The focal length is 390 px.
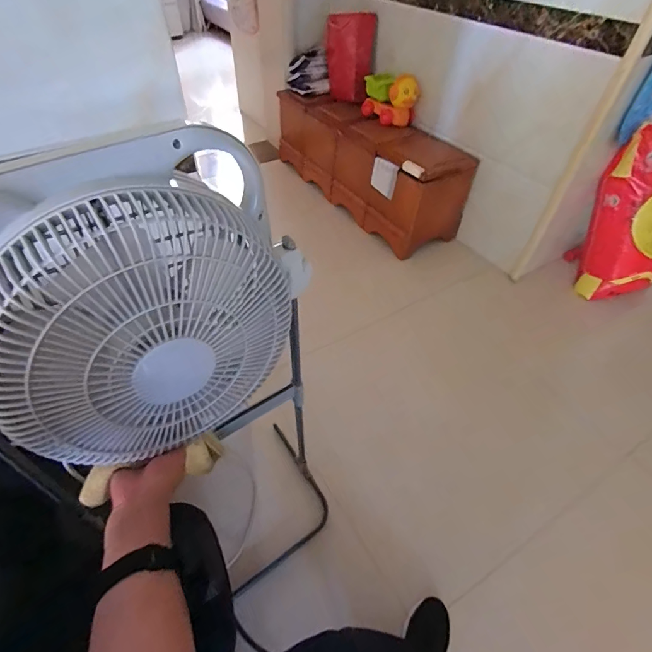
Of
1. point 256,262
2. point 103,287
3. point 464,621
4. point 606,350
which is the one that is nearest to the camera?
point 103,287

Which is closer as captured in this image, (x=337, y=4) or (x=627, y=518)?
(x=627, y=518)

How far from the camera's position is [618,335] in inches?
55.45

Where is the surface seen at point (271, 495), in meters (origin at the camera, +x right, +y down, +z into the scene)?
(-0.150, 0.452, 1.040)

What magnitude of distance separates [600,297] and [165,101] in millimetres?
1602

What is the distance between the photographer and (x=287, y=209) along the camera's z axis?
6.636 feet

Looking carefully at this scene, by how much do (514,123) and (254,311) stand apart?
4.560ft

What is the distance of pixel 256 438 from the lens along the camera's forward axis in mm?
1148

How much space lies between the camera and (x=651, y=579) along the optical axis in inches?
33.94

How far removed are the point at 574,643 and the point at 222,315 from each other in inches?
37.52

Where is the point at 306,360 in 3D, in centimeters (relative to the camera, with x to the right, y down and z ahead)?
(-7.5, 12.2, 140.3)

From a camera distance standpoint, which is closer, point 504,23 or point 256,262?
point 256,262

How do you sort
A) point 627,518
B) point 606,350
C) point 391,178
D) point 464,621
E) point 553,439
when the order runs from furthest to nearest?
1. point 391,178
2. point 606,350
3. point 553,439
4. point 627,518
5. point 464,621

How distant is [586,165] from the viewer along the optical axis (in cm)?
135.5

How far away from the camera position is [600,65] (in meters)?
1.128

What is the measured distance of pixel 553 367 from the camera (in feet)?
4.605

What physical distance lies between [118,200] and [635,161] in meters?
1.582

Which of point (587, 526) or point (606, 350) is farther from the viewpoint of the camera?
point (606, 350)

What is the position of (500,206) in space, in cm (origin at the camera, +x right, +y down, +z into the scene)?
(66.4, -46.2, 154.6)

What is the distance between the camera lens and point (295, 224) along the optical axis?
6.375 ft

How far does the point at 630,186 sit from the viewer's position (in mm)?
1330

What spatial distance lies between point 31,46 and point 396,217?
1347 millimetres

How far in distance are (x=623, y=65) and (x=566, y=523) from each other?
4.001 feet
